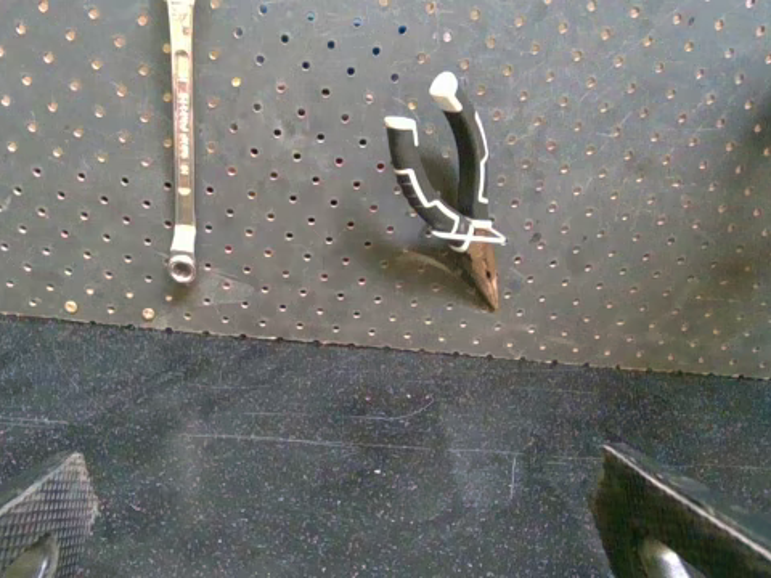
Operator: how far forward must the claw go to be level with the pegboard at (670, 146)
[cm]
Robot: 27.3 centimeters.
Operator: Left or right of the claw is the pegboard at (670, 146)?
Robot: Right.
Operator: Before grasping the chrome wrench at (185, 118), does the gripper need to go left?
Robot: Yep.
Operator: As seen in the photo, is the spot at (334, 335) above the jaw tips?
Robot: Yep.
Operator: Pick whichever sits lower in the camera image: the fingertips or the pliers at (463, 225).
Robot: The fingertips.
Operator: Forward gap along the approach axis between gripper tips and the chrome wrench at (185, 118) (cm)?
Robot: 23.6 centimeters.
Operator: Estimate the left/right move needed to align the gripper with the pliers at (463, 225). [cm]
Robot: Right 6.4 centimeters.
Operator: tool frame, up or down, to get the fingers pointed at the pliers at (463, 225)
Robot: Down.
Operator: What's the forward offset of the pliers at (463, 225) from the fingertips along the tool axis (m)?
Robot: 0.225 meters.
